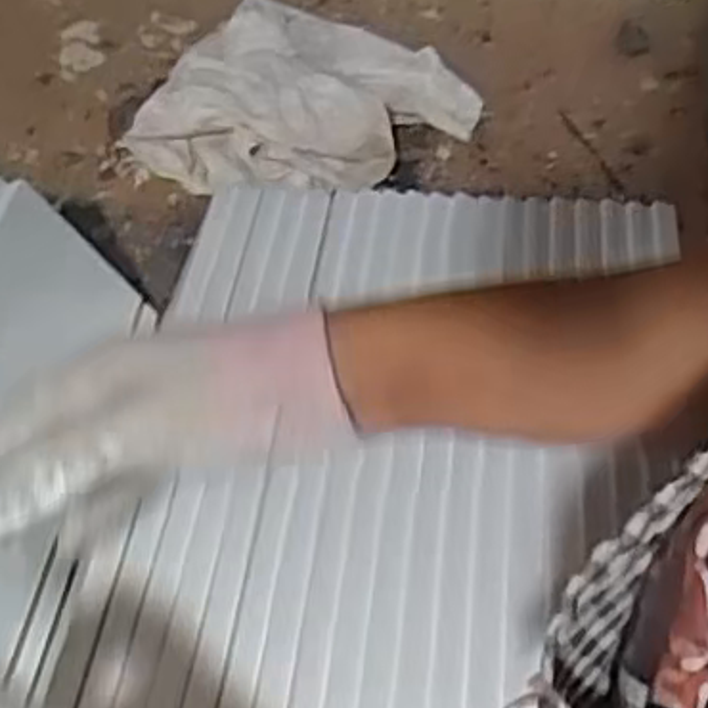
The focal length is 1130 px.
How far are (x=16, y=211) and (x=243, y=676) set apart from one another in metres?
0.351

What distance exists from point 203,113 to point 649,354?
0.545m

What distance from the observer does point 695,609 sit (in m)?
0.251

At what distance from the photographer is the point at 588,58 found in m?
0.949

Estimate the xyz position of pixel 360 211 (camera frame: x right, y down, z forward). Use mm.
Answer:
(4, -84, 660)

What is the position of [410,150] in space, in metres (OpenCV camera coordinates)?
(0.045, -0.161, 0.885)

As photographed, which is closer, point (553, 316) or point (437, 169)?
point (553, 316)

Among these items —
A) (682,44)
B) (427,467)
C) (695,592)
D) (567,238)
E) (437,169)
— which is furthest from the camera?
(682,44)

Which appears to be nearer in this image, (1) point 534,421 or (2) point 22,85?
(1) point 534,421

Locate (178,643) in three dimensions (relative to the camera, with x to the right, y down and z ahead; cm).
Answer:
(-7.0, 11.6, 47.2)

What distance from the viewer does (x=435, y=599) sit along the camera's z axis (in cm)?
45.2

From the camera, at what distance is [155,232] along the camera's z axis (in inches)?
33.02

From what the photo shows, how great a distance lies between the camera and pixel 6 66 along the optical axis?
982 millimetres

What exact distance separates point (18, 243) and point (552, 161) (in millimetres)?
409

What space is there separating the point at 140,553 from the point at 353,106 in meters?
0.465

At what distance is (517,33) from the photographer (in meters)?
1.000

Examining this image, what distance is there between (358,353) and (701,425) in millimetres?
146

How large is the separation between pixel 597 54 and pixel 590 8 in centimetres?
9.6

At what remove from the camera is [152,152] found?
2.881ft

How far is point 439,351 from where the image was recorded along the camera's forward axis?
15.54 inches

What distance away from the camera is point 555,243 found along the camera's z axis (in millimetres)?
640

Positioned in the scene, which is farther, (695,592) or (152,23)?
(152,23)

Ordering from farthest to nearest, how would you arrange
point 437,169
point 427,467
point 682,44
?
point 682,44
point 437,169
point 427,467
